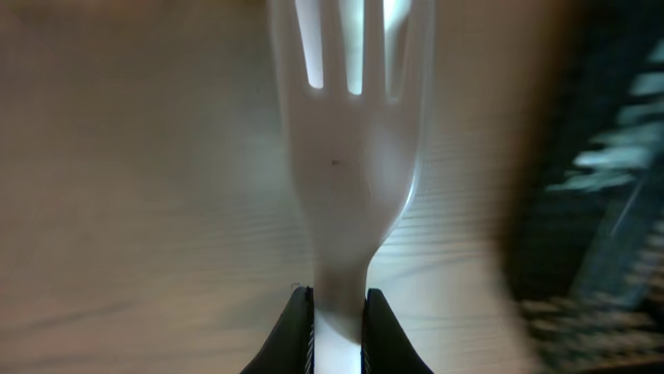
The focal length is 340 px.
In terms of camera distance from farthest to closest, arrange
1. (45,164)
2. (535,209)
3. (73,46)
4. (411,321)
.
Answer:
(411,321), (535,209), (45,164), (73,46)

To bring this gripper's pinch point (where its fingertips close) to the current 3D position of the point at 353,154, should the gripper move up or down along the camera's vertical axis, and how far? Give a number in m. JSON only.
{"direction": "up", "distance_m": 0.052}

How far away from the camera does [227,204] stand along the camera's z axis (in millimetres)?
197

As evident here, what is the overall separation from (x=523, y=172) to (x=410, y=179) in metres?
0.070

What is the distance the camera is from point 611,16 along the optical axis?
150 millimetres

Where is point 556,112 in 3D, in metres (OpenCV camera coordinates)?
(0.122, -0.041, 0.183)

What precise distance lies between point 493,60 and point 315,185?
0.367ft

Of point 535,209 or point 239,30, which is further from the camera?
point 535,209

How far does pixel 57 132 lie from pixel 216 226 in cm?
9.2

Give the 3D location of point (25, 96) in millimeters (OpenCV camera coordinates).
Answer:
(-143, -42, 155)

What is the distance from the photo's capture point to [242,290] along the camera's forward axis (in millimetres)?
237

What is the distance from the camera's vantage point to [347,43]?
0.503 feet

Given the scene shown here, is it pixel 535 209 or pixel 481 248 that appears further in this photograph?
pixel 481 248

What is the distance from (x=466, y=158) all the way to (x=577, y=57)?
0.071m

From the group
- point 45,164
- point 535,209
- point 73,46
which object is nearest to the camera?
point 73,46

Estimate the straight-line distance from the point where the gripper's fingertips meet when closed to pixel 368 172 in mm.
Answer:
108

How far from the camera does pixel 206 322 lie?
0.253 m

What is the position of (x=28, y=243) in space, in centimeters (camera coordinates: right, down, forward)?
(-18.3, 3.4, 20.0)

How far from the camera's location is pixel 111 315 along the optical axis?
0.240 meters

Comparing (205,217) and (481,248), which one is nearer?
(205,217)

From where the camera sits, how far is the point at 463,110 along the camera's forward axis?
17.7 centimetres

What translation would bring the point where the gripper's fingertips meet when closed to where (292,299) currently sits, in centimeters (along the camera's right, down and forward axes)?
(-1.0, -0.5, -0.9)

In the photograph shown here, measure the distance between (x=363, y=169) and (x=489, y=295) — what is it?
0.528ft

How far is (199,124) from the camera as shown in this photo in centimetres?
16.9

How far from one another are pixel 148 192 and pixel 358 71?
0.132 metres

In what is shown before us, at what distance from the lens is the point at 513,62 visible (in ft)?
0.544

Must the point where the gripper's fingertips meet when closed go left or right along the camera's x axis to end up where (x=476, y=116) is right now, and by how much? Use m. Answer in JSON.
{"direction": "right", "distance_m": 0.078}
